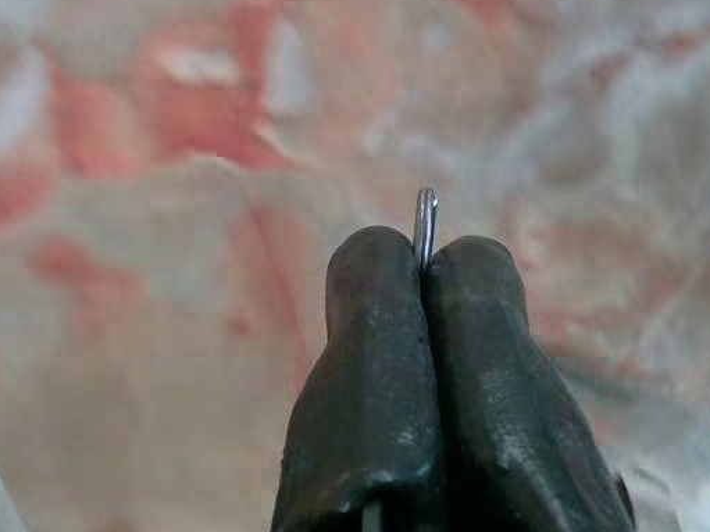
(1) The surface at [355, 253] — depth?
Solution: ~8.9 cm
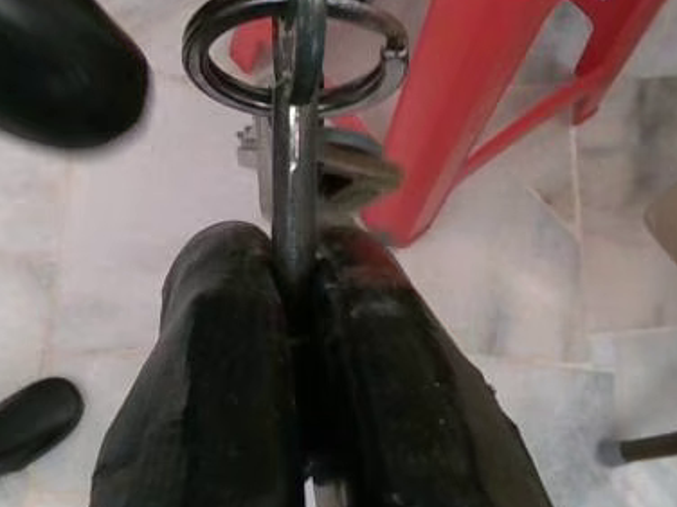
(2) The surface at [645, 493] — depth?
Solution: ~82.0 cm
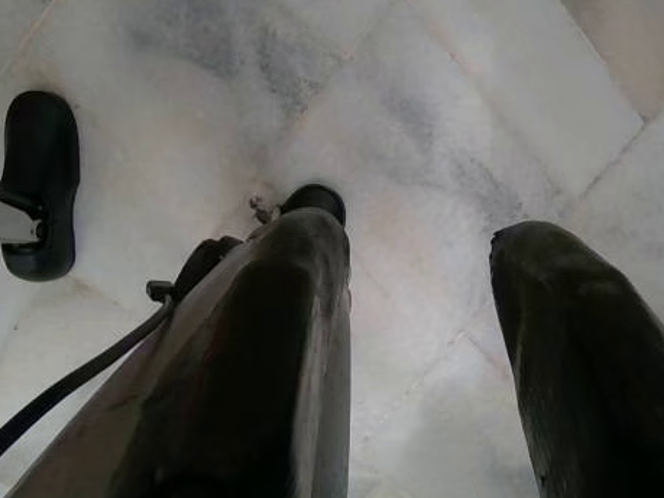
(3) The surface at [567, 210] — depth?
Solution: ~63.9 cm
